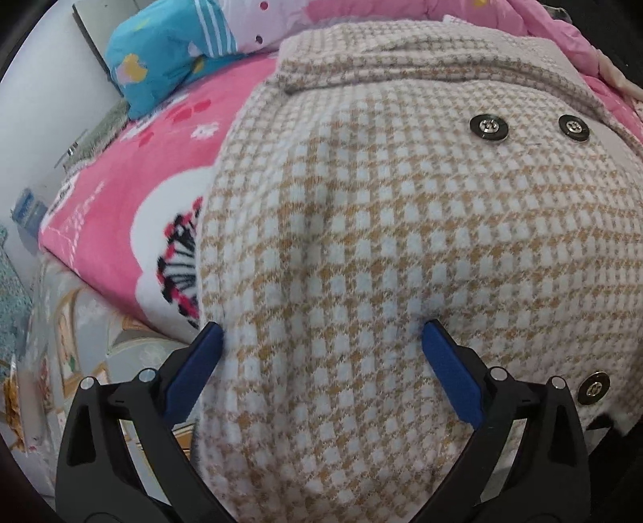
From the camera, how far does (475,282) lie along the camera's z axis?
0.095 metres

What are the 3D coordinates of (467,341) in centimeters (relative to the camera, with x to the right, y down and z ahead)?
(6.8, 3.9, 9.7)

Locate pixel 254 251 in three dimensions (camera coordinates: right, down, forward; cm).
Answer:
(-3.1, -0.3, 10.9)

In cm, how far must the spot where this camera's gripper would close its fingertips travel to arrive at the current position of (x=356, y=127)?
11.6

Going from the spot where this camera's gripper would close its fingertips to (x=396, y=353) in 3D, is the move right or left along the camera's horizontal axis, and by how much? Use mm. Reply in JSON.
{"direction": "right", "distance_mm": 33}

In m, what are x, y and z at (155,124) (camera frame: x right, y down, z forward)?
(-0.318, -0.252, 0.338)

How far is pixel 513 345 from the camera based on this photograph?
0.086 meters

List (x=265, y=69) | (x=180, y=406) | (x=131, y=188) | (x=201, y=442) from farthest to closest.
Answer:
1. (x=265, y=69)
2. (x=131, y=188)
3. (x=201, y=442)
4. (x=180, y=406)

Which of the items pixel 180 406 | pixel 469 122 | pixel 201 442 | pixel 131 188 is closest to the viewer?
pixel 180 406

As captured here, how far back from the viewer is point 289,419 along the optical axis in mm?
90

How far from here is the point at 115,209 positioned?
20.5 centimetres

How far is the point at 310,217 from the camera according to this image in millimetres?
113

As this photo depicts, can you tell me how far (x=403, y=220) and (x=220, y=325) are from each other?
98 millimetres

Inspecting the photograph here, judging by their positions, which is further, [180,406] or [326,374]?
[326,374]

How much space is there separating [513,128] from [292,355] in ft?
0.611

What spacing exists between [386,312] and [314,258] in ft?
0.129

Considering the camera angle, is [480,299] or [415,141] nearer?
[480,299]

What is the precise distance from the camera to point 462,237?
0.318 feet

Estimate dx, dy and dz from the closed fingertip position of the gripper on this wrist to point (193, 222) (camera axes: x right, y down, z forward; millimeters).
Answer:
(-85, -57, 15)

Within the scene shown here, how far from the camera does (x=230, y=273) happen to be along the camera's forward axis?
115mm

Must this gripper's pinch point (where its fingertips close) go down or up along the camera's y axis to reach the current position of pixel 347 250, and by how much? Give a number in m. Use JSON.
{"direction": "up", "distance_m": 0.038}

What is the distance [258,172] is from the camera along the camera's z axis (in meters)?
0.142

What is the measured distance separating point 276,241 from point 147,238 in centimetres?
12.7

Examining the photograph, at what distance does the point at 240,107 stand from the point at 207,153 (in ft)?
0.303

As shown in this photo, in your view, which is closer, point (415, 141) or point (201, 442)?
point (201, 442)

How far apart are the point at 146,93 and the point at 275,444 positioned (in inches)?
32.07

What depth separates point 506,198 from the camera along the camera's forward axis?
96 millimetres
